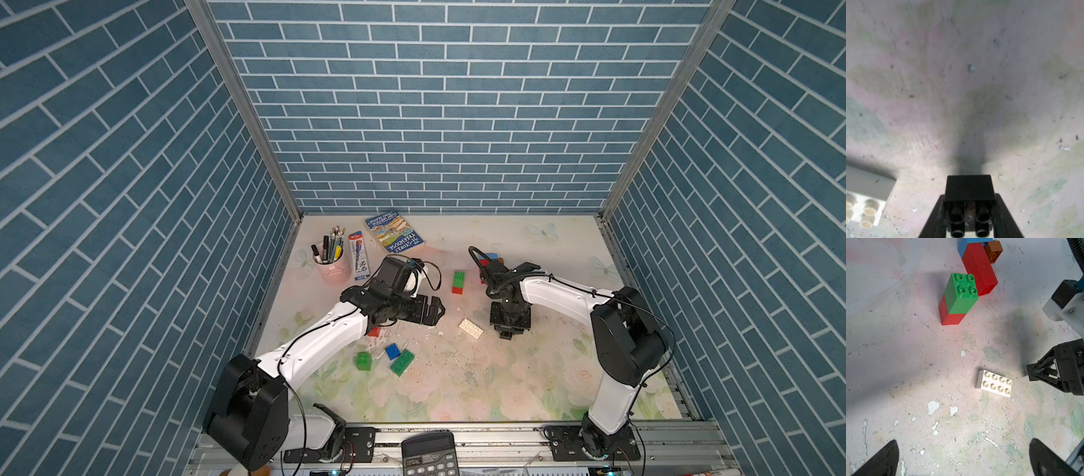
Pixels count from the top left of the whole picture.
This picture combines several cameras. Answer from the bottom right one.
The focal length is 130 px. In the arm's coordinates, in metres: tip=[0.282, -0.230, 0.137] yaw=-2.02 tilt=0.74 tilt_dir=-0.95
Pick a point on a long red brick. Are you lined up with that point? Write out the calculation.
Long red brick: at (981, 268)
Where the gripper would land if lowered vertically: (932, 413)
Offset right in the image ≈ 0.071 m
Offset up in the image ≈ 0.232 m
Image right, in the arm's axes = (cos(yaw), sin(yaw)) = (cos(-2.02), sin(-2.02)) = (-0.434, -0.901)
Image up, in the arm's axes = (-sin(yaw), cos(yaw)) = (0.901, -0.434)
Move = offset right · image right + offset up · image up = 0.071 · (-0.434, -0.901) + 0.232 · (0.901, -0.434) = (0.178, -0.165) m
Target = tip + move = (0.282, -0.230) + (0.178, -0.165) = (0.460, -0.395) m
Distance to move = √(0.178² + (-0.165)²) = 0.243 m
Lined up (within 0.02 m)? 0.243 ≥ 0.02, so no
